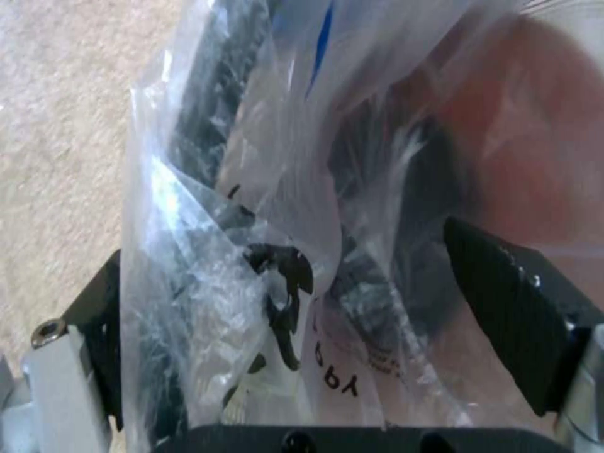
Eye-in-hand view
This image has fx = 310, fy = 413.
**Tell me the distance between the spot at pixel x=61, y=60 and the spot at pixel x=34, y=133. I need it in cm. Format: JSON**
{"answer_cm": 5.6}

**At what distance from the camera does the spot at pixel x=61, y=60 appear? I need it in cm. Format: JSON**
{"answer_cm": 27.7}

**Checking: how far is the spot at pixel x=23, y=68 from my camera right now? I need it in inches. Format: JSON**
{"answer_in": 10.9}

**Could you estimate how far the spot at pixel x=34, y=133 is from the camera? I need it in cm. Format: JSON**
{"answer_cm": 27.9}

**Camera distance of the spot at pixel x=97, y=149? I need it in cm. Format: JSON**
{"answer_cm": 28.3}

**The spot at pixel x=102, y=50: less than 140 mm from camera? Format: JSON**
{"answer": false}

